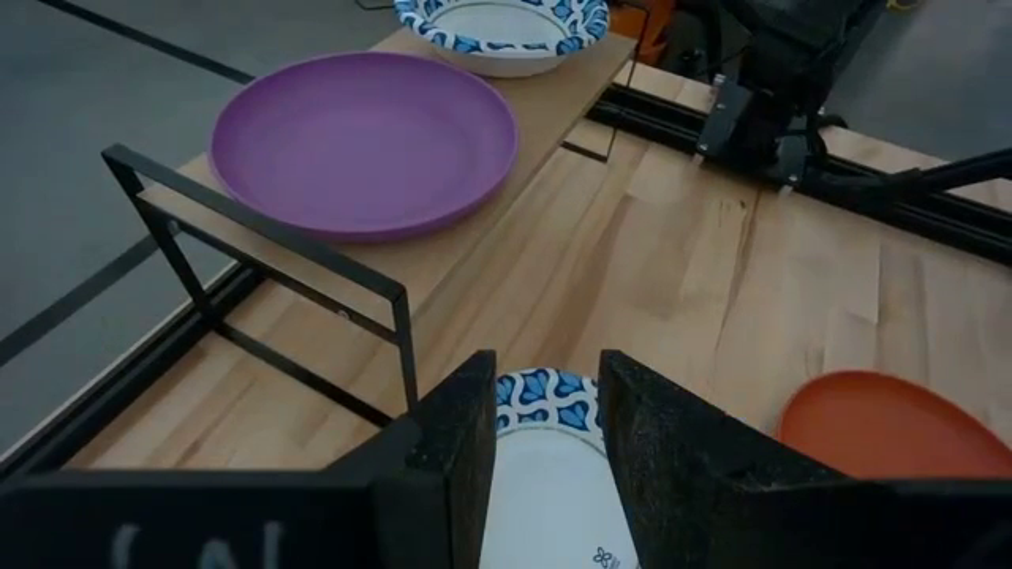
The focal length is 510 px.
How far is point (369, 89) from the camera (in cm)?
38.2
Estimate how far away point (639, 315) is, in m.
0.479
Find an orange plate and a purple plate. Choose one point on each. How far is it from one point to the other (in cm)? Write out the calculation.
Orange plate: pixel (865, 421), depth ≈ 43.0 cm
Purple plate: pixel (364, 141), depth ≈ 36.2 cm
Gap in the image plane ≈ 45.9 cm
Depth gap = 43.0 − 36.2 = 6.8 cm
Distance = √(gap in the image plane² + depth gap²) = √(45.9² + 6.8²) = 46.4 cm
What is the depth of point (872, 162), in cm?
68.0
